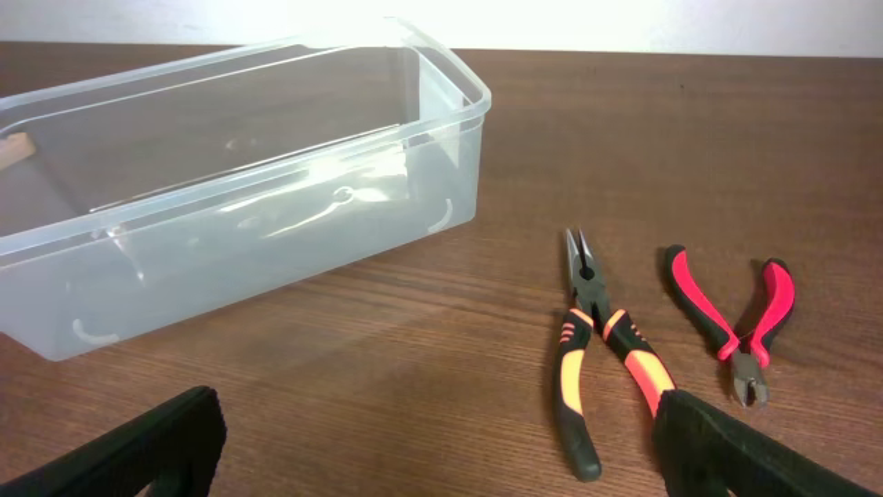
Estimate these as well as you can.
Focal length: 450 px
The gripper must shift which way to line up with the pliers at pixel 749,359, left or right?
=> Right.
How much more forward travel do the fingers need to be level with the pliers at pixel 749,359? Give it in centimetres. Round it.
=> Approximately 12 cm.
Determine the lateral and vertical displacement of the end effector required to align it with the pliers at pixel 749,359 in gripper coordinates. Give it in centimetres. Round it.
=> Right: 17 cm; down: 8 cm.
